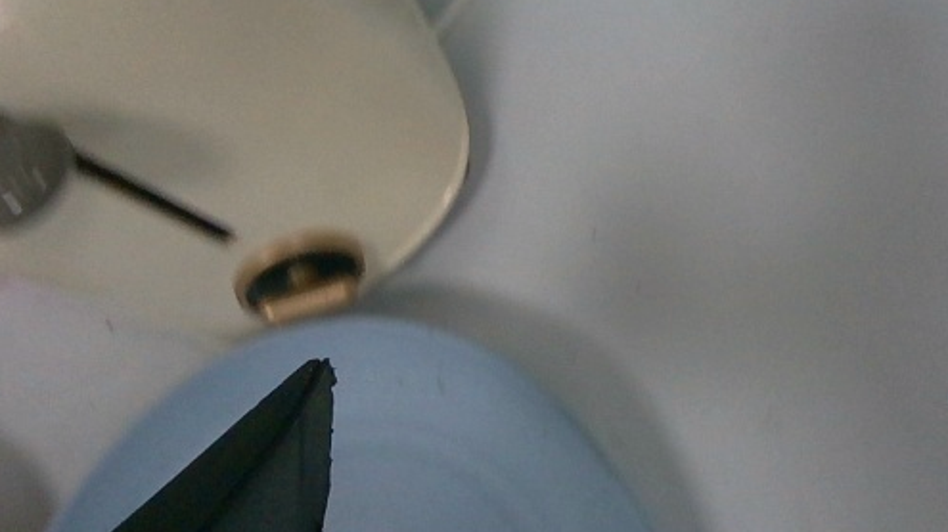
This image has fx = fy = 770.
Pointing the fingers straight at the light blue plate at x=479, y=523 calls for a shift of 3 cm to the left and 13 cm down.
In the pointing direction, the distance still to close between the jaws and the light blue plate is 7 cm.
